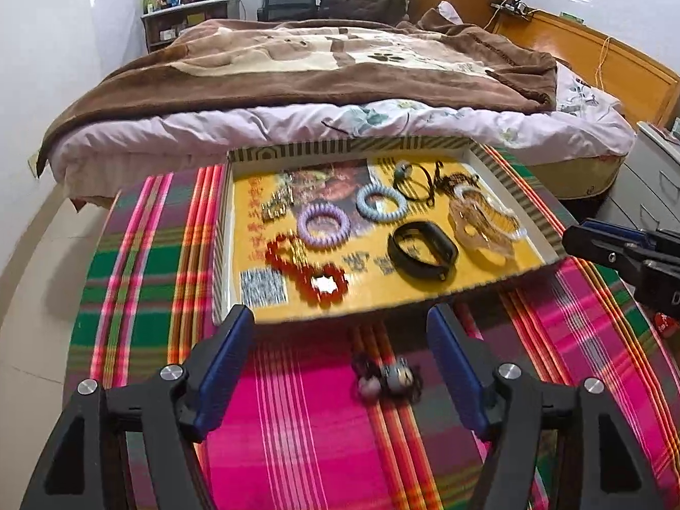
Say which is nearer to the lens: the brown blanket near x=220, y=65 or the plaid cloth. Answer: The plaid cloth.
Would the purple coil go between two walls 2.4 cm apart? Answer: No.
